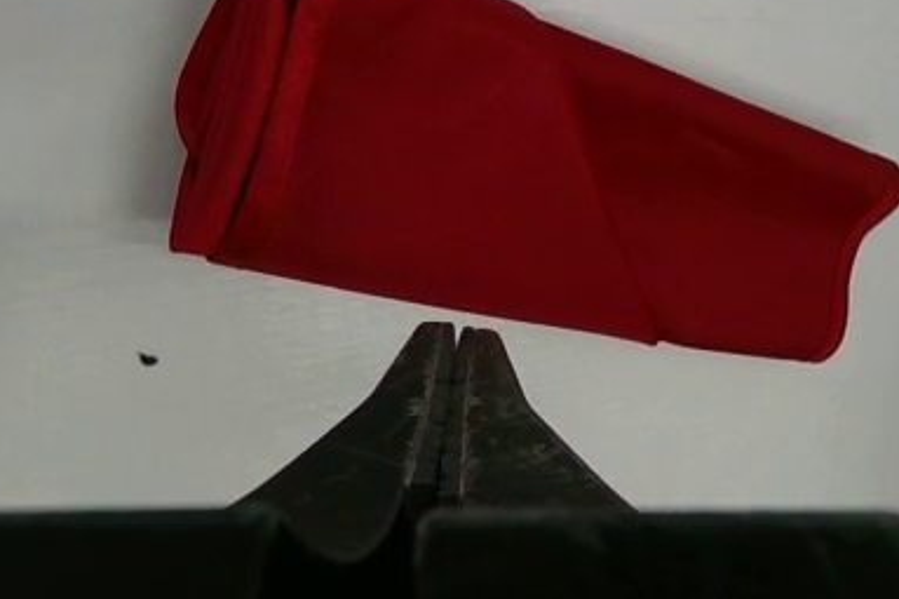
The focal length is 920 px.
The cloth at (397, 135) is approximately 8.4 centimetres in width.
